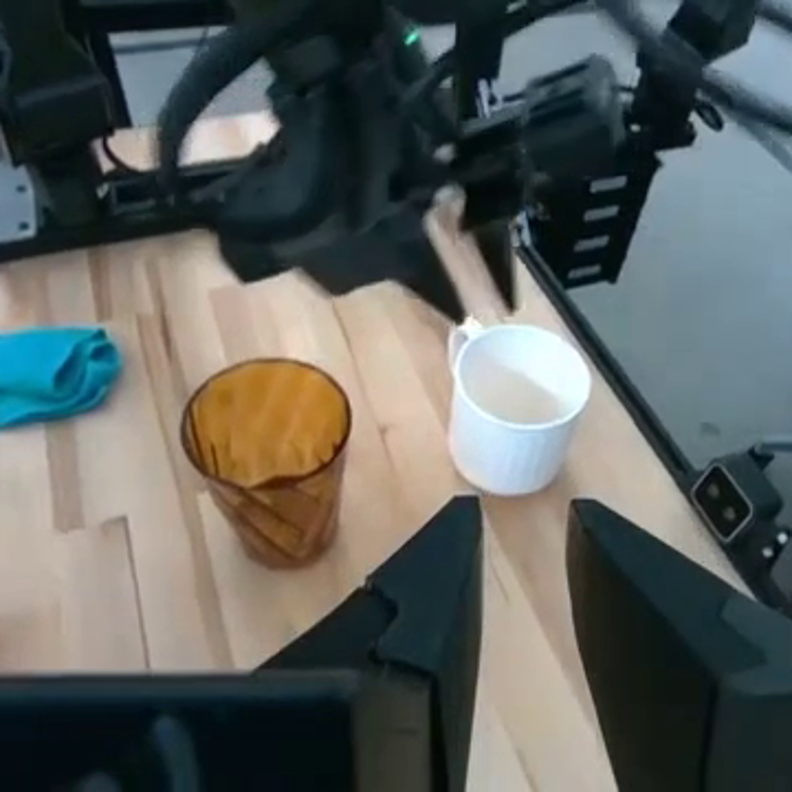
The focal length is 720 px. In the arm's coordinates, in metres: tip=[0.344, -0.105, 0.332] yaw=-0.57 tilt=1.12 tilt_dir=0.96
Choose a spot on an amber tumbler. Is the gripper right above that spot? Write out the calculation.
Amber tumbler: pixel (269, 454)
Going straight down, the gripper lands: below the image
Offset right in the image ≈ -0.113 m
Offset up in the image ≈ 0.235 m
Image right, in the arm's axes = (cos(yaw), sin(yaw)) = (cos(-0.57), sin(-0.57)) = (0.842, -0.540)
Image up, in the arm's axes = (-sin(yaw), cos(yaw)) = (0.540, 0.842)
Move = offset right * image right + offset up * image up = -0.113 * (0.842, -0.540) + 0.235 * (0.540, 0.842) = (0.032, 0.259) m
Target = tip + move = (0.344, -0.105) + (0.032, 0.259) = (0.376, 0.154) m
Distance to move = sqrt(0.032^2 + 0.259^2) = 0.261 m
Lined up (within 0.02 m)? 0.261 >= 0.02, so no
